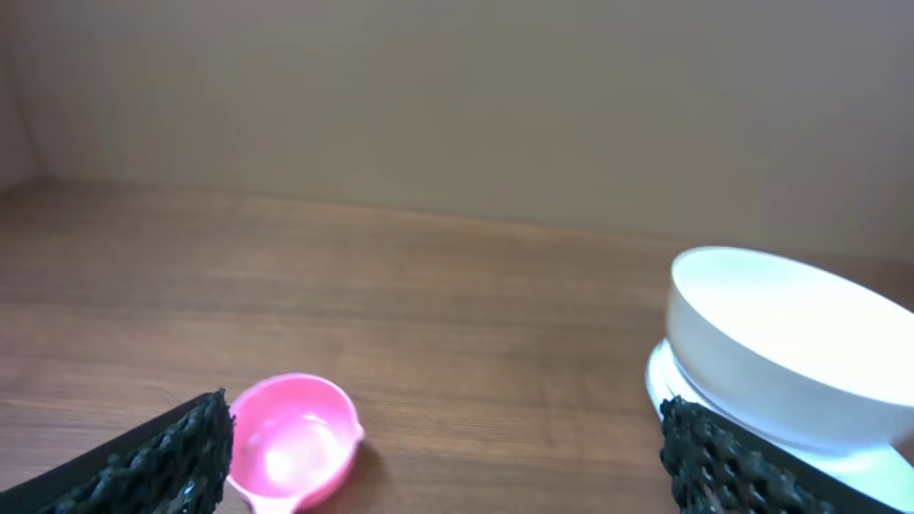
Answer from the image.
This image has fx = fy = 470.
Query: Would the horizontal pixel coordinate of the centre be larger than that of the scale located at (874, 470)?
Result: No.
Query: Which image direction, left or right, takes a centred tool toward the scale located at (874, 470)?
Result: Right.
